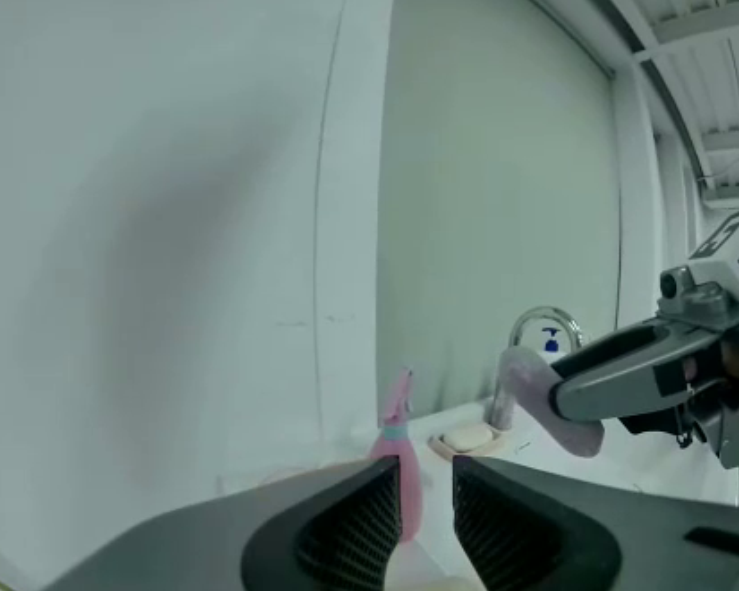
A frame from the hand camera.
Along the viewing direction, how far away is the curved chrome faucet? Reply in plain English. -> Roughly 45.4 centimetres.
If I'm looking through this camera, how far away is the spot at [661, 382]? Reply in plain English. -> 8.4 centimetres from the camera.
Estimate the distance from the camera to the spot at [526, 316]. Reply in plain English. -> About 45.2 centimetres.
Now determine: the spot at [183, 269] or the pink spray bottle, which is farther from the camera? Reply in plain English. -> The spot at [183, 269] is farther.
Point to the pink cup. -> This photo doesn't show any pink cup.
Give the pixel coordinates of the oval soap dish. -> [471, 437]
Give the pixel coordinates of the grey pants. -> I don't see the grey pants anywhere in the frame.
